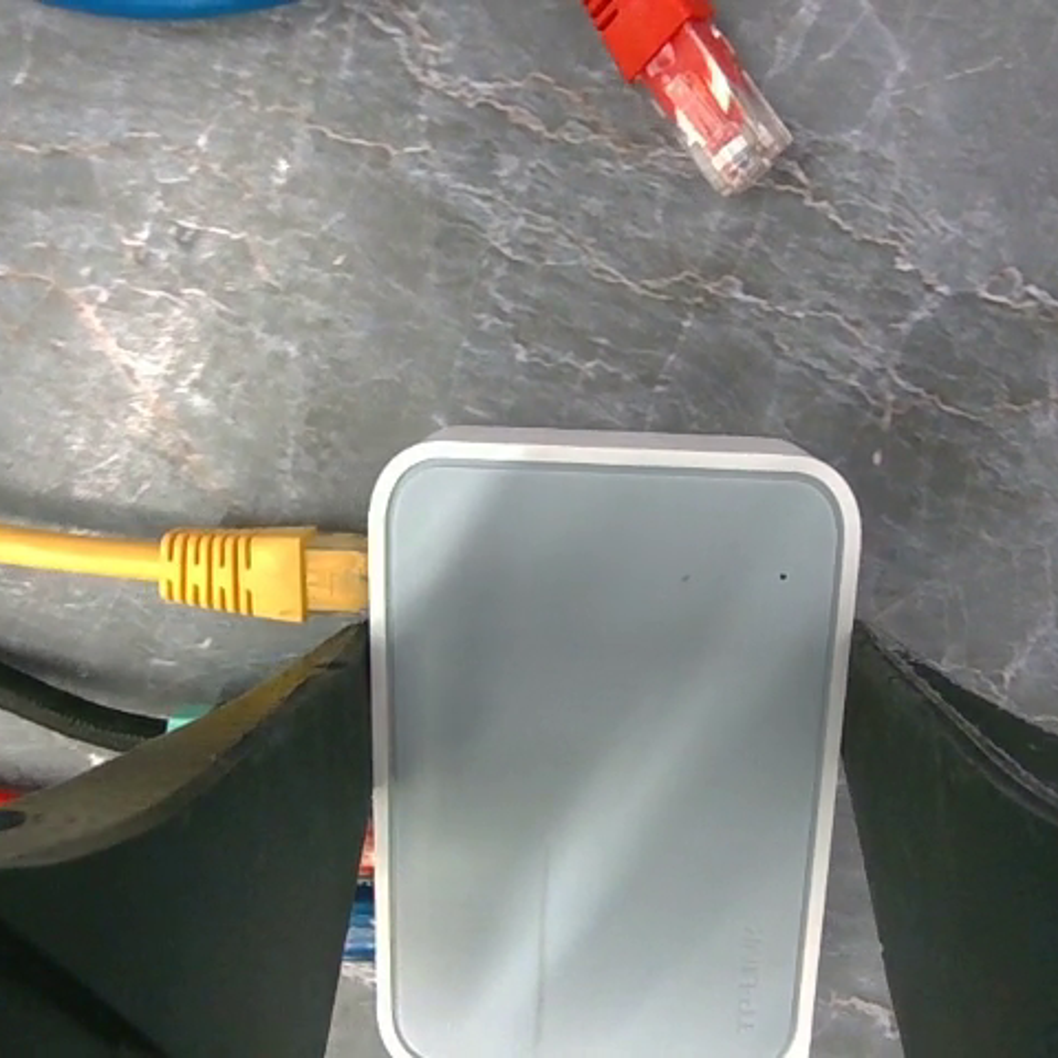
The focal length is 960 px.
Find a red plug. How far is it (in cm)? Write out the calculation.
Location: (673, 54)
Edges: (655, 100), (733, 54)
Apparent size = √((733 − 655)² + (100 − 54)²) = 91 px
Actual size ≈ 1.3 cm
Distance from the camera = focal length × actual size ÷ apparent size = 960 × 1.3 ÷ 91 = 13.7 cm
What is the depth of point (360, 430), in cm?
15.2
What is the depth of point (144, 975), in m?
0.07
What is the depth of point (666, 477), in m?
0.13
